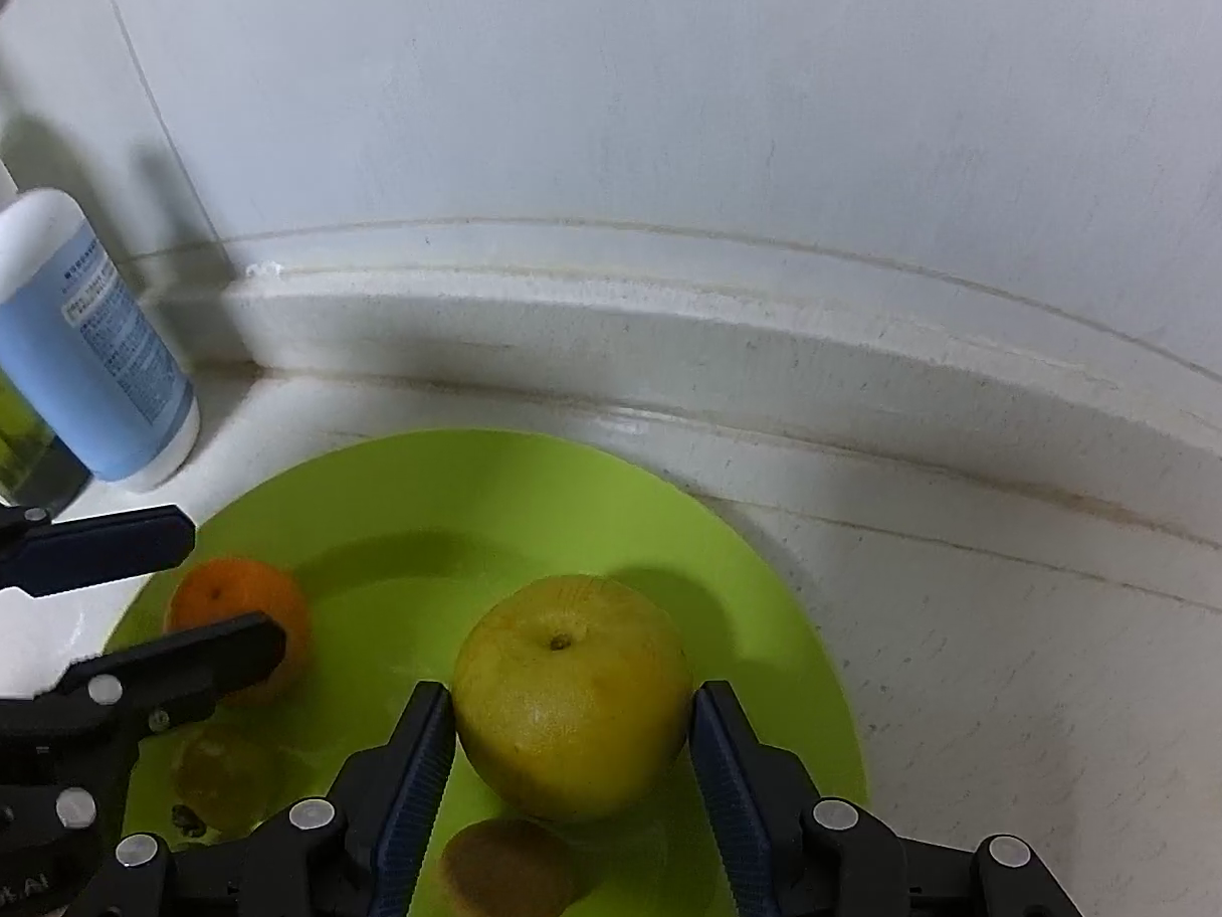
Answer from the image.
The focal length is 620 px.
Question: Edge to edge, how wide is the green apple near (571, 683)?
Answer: 4.3 centimeters.

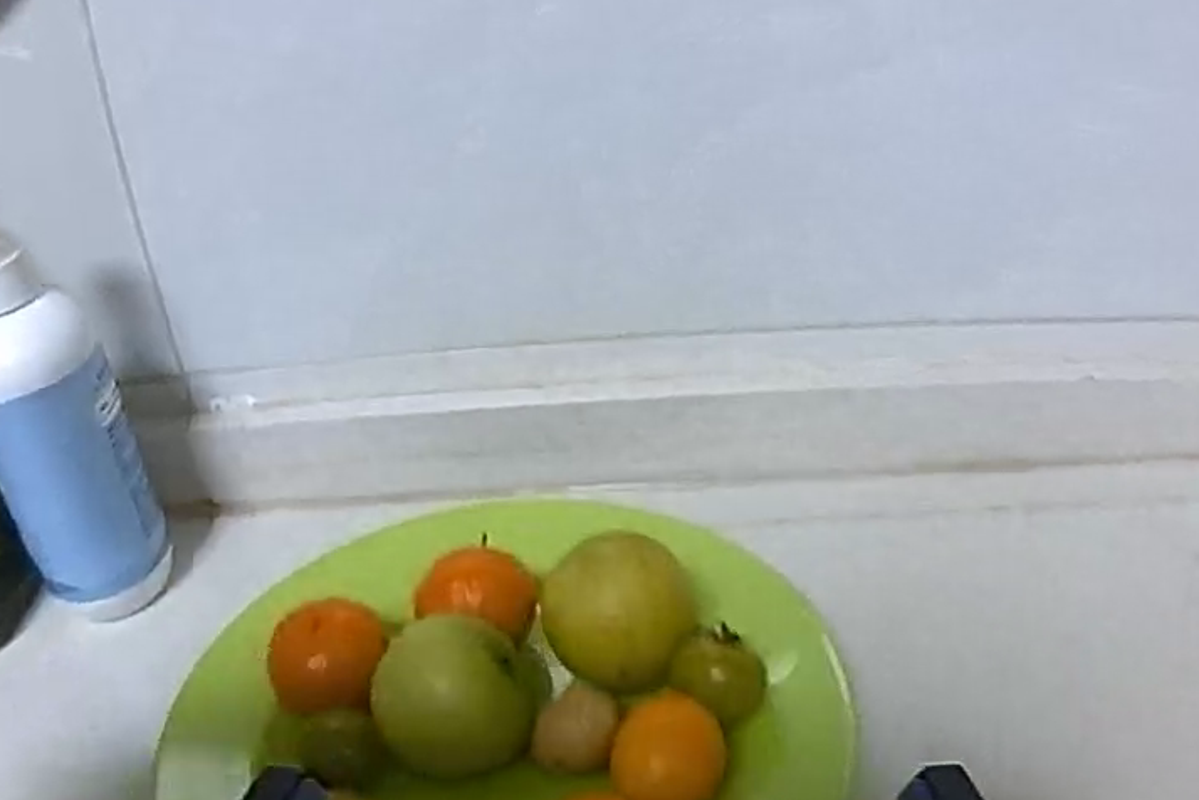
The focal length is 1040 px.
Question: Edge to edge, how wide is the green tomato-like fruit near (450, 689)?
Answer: 4.9 centimeters.

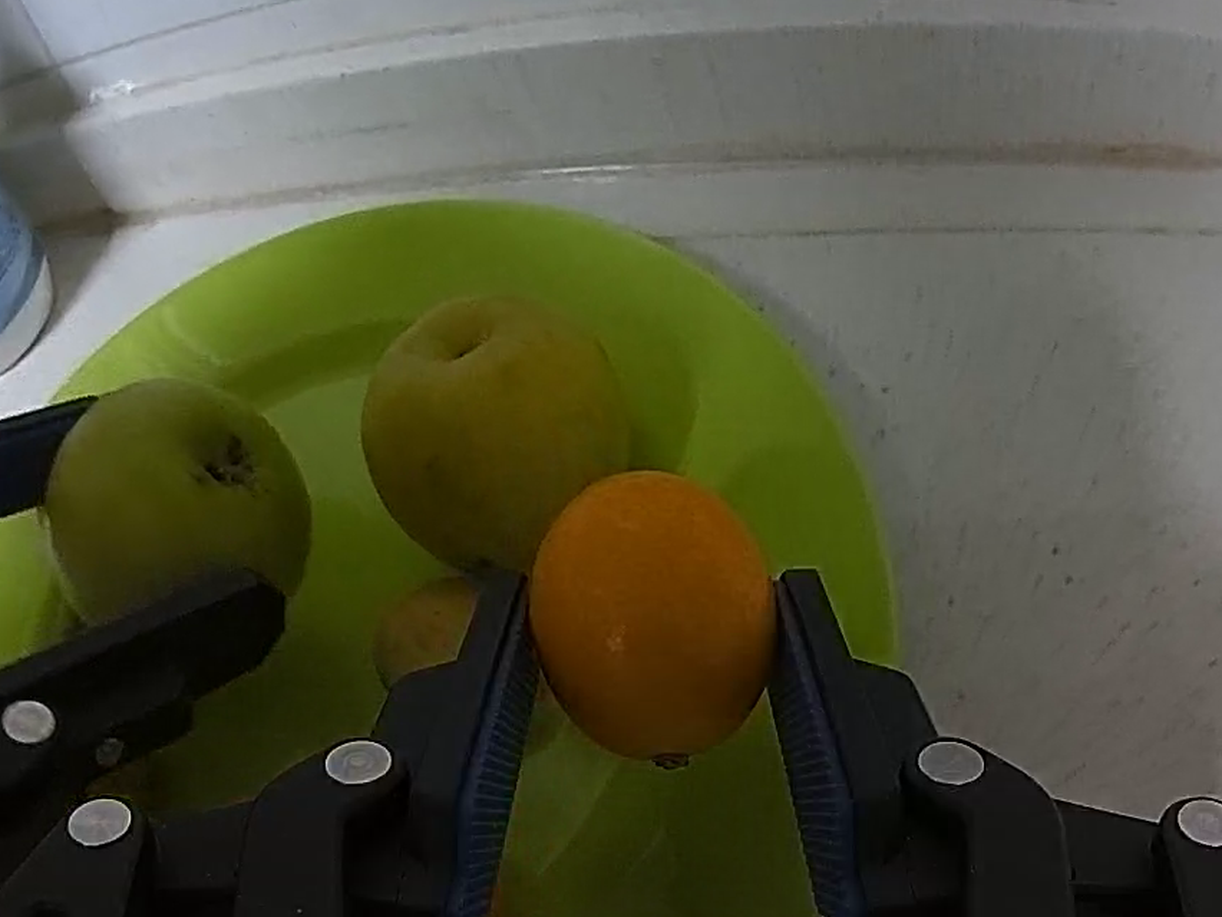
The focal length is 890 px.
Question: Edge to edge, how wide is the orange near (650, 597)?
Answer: 3.0 centimeters.

